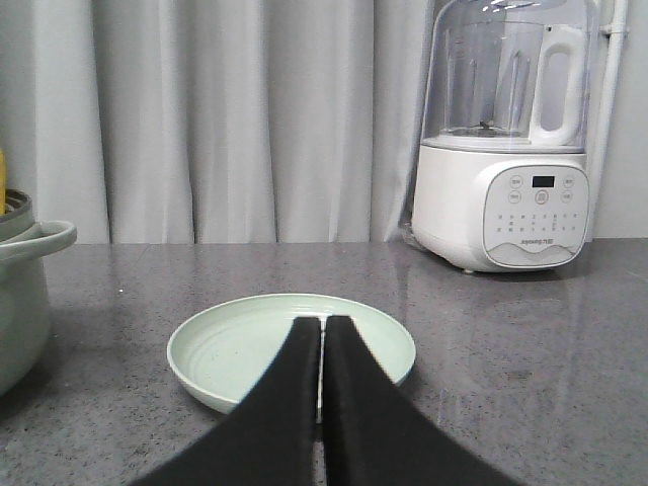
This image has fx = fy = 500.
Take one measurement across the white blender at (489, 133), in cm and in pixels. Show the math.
Actual span ≈ 22.8 cm
Opposite edges: (424, 130), (584, 138)
Apparent span = √((584 - 424)² + (138 - 130)²) = 160 px
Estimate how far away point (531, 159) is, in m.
0.636
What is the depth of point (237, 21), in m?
0.741
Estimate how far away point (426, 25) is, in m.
0.765
